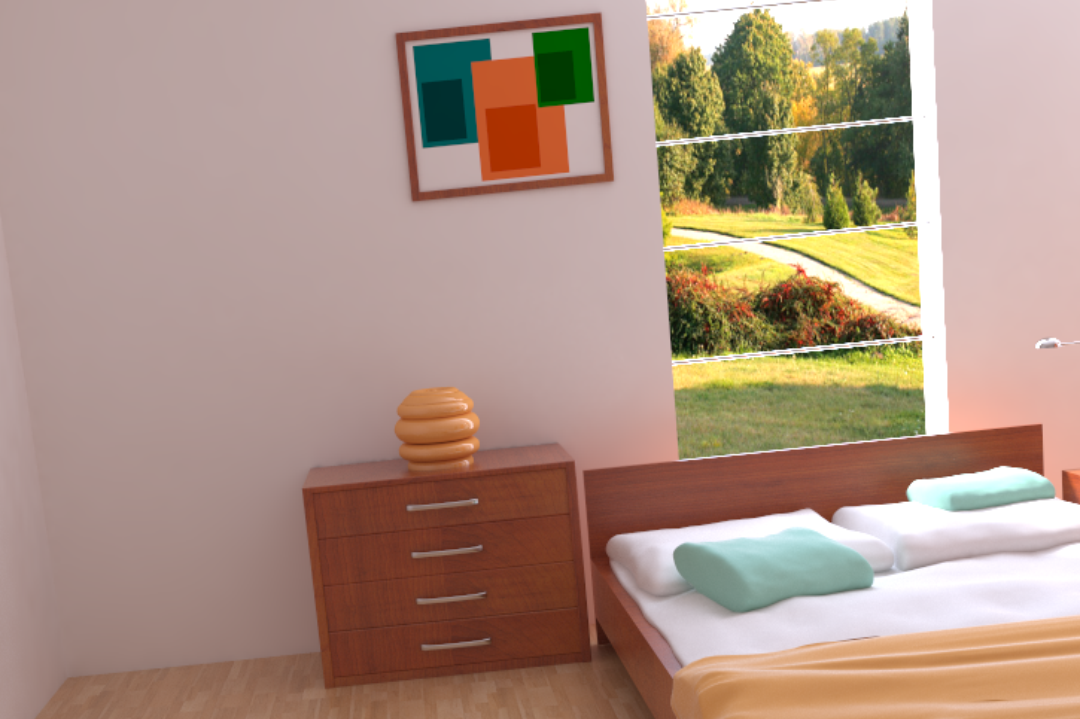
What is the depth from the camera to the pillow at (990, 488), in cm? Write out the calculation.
Opposite edges: (908, 499), (1047, 479)
Actual size across the view ≈ 41.1 cm
Size in the image = √((1047 − 908)² + (499 − 479)²) = 140 px
Focal length ≈ 1320 px
Depth = focal length × actual size ÷ size in the image = 1320 × 41.1 ÷ 140 = 387.5 cm
